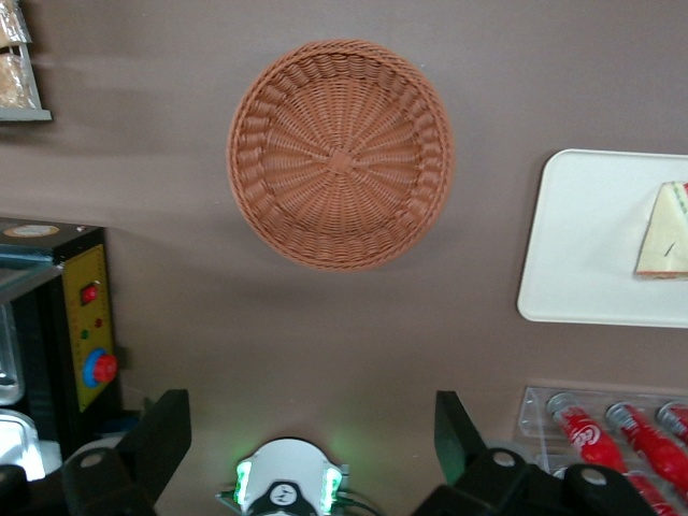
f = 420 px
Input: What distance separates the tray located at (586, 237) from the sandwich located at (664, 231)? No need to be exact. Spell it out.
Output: Twelve centimetres
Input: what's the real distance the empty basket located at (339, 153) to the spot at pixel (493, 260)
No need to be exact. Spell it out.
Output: Twenty-nine centimetres
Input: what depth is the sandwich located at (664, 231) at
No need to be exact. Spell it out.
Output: Sixty-two centimetres
